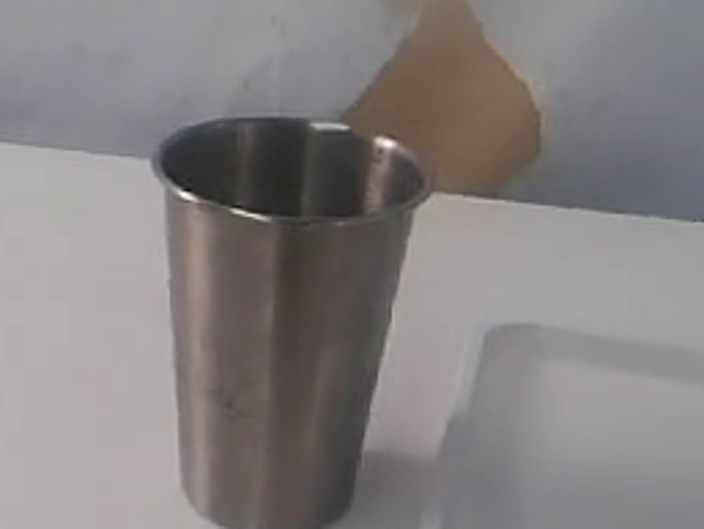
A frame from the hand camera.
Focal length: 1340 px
Distance from the spot at (x=215, y=78) to the spot at (x=261, y=437)? Give it in inches. Answer: 15.7 inches
Check which of the spot at (x=620, y=37) and the spot at (x=417, y=453) is farther from the camera. Answer: the spot at (x=620, y=37)
How far into the scene is the spot at (x=261, y=437), counting from the camera? Give it in inches. Answer: 16.1 inches
What is the true 3D distance from the spot at (x=442, y=1) to the spot at (x=417, y=453)? Give it in inches. Answer: 13.0 inches
How much farther from the viewer is the spot at (x=215, y=78) than the spot at (x=458, y=508)? Give it in inches. Answer: 12.2 inches
Looking at this photo, what's the depth of the spot at (x=623, y=61)? Give it in inches. Answer: 29.9 inches
